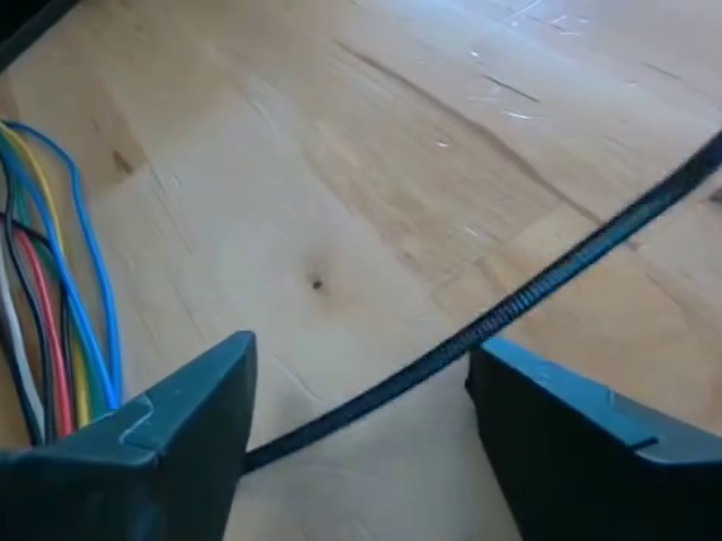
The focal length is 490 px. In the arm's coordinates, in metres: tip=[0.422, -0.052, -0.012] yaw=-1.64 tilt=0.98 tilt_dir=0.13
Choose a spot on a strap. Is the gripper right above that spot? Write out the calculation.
Strap: pixel (390, 388)
Where the gripper would land: (371, 363)
Error right in the picture ≈ 0.004 m
Error up in the picture ≈ -0.007 m
Picture right, in the arm's axes = (cos(yaw), sin(yaw)) = (cos(-1.64), sin(-1.64)) = (-0.069, -0.998)
Picture up, in the arm's axes = (-sin(yaw), cos(yaw)) = (0.998, -0.069)
Move = error right * picture right + error up * picture up = 0.004 * (-0.069, -0.998) + (-0.007) * (0.998, -0.069) = (-0.007, -0.004) m
New position = tip + move = (0.422, -0.052) + (-0.007, -0.004) = (0.415, -0.056) m
Length of the move = sqrt((-0.007)^2 + (-0.004)^2) = 0.008 m
Lined up (within 0.02 m)? 0.008 < 0.02, so yes
